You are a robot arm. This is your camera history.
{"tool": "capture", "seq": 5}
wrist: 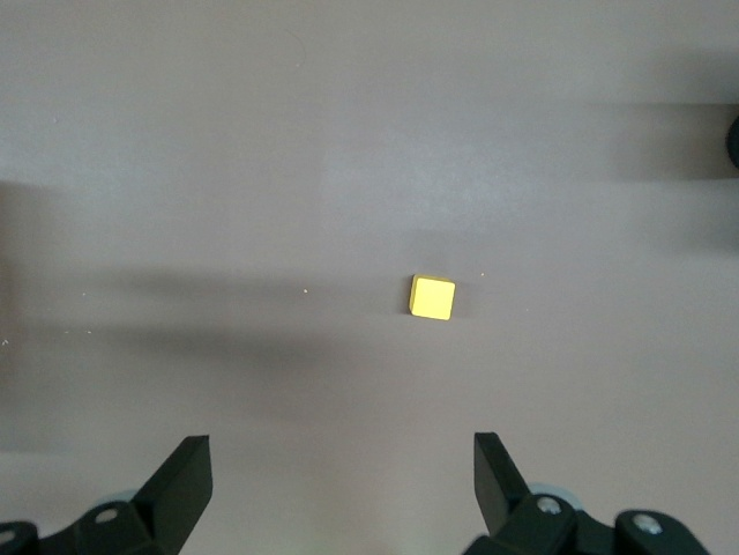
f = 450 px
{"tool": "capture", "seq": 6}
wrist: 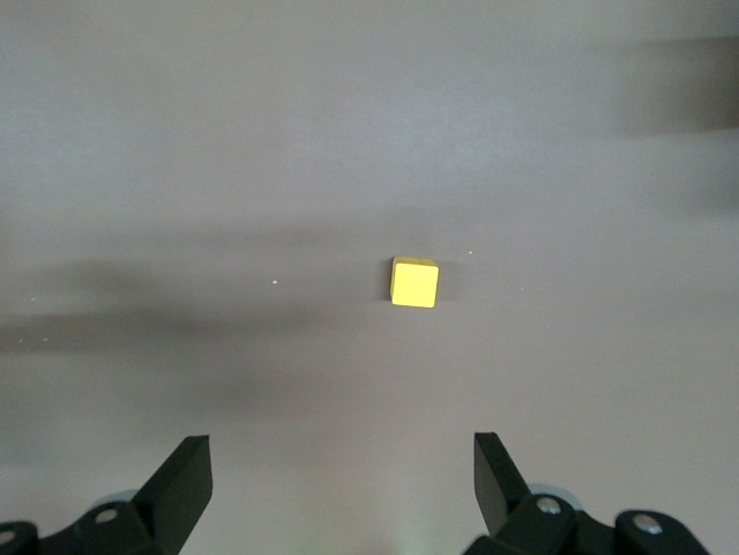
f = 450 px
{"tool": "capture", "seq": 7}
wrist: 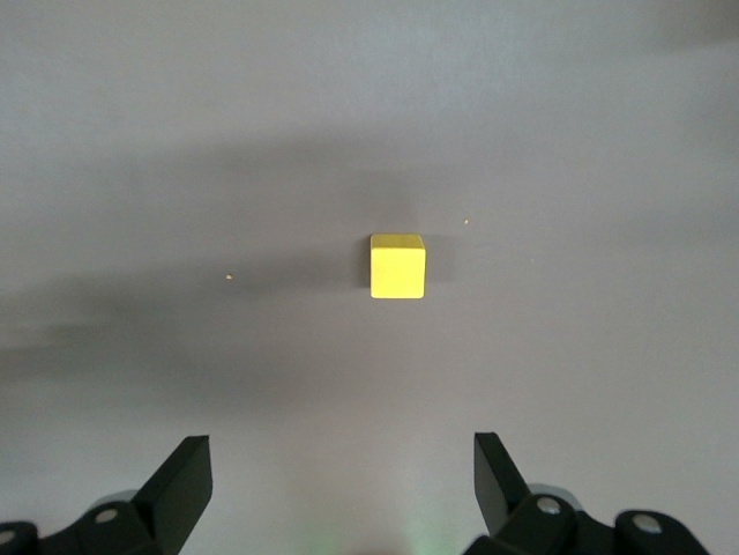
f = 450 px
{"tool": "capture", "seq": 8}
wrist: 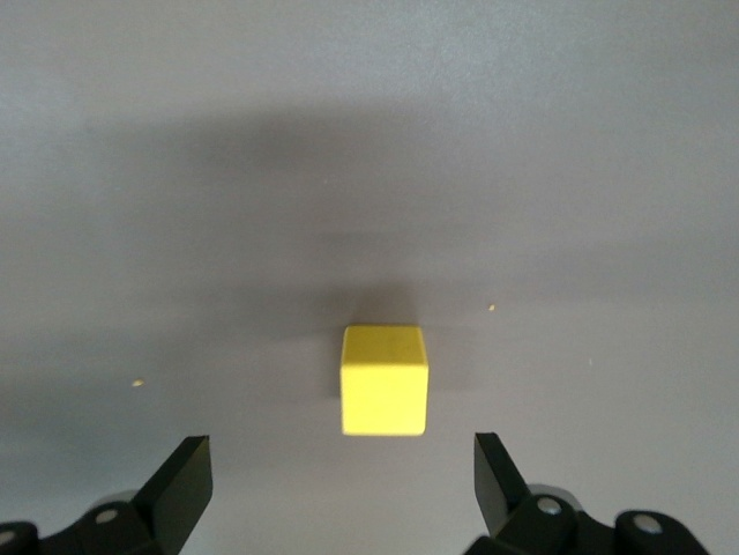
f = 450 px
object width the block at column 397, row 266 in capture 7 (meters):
0.051
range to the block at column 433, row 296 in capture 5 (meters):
0.581
